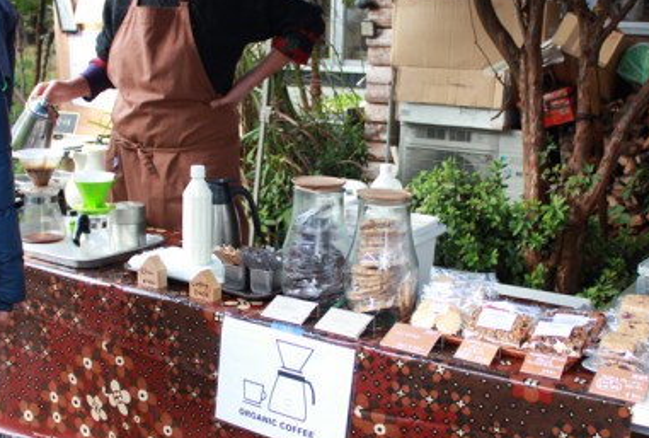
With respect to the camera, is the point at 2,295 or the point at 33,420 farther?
the point at 33,420

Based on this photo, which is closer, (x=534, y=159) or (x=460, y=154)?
(x=534, y=159)

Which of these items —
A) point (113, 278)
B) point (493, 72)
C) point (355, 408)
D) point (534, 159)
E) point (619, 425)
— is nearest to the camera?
point (619, 425)

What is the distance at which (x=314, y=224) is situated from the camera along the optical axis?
7.95ft

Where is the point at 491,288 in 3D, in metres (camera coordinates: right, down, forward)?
(0.45, 0.19, 2.39)

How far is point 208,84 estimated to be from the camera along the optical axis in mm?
3141

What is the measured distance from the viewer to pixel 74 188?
2861 millimetres

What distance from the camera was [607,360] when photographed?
196 centimetres

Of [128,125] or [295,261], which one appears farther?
[128,125]

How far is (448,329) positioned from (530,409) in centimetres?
31

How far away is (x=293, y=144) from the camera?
19.5 ft

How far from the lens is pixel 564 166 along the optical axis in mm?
4224

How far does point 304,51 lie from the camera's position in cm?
324

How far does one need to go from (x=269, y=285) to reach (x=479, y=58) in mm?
3122

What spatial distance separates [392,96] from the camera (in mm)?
5576

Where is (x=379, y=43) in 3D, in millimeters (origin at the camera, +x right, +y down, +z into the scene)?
(356, -1144, 5817)

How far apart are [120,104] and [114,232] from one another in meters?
0.62

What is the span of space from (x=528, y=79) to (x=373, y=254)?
2.09m

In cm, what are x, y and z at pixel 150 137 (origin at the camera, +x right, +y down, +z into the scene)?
(-61, -29, 317)

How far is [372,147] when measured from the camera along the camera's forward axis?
5.90 metres

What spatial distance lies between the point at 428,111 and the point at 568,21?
1.00m

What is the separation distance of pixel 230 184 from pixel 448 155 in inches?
114

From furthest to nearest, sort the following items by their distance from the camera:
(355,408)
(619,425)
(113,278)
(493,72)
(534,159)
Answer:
(493,72)
(534,159)
(113,278)
(355,408)
(619,425)
